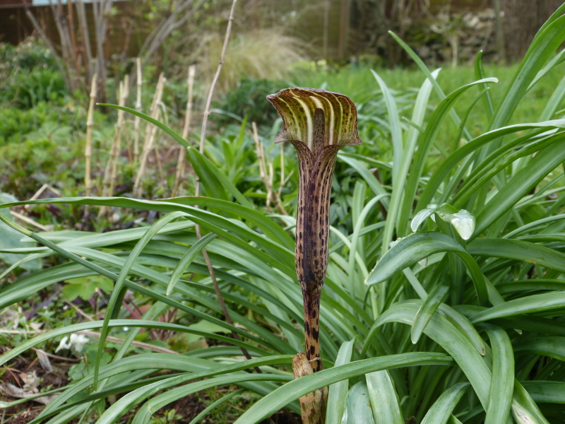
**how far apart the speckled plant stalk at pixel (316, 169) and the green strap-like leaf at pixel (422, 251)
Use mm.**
About 104 mm apart.

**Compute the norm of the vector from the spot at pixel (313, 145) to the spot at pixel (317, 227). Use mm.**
I get 64 mm.

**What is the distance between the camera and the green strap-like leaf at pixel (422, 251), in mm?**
It's 540 mm away.

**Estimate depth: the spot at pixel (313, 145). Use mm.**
Maybe 550 mm.

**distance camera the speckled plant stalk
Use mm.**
The camera is 552 mm from the speckled plant stalk.

